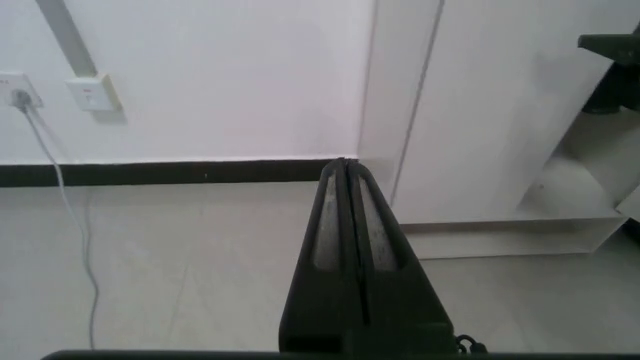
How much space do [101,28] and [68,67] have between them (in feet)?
0.331

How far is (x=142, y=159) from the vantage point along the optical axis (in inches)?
28.19

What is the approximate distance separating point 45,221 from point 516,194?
92.1 centimetres

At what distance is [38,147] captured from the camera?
67.7cm

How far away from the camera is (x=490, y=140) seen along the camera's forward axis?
45.3 cm

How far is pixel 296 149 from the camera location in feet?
2.400

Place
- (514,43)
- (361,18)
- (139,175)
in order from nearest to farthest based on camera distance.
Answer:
(514,43) < (361,18) < (139,175)

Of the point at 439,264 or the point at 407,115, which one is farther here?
the point at 439,264

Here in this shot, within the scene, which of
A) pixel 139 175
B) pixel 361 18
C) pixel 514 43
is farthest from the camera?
pixel 139 175

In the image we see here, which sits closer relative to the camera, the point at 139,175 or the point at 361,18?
the point at 361,18

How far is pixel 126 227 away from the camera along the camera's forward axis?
2.241 feet

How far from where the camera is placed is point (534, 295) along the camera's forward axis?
0.628 metres

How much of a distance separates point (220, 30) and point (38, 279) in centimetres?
56.7

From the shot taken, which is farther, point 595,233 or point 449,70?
point 595,233

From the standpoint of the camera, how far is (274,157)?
74.0 cm

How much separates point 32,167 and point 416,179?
2.613 feet

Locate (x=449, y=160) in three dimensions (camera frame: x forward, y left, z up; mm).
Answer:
(473, -192, 35)

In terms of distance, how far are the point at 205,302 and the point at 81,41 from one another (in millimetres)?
499

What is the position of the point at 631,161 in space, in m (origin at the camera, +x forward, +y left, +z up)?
(0.563, -0.551, 0.040)

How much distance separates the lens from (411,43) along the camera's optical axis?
0.390 m

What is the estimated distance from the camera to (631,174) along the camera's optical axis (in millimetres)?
564

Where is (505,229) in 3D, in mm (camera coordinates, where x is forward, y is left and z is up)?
(703, -409, -98)

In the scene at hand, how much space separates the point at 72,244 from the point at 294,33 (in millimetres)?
600
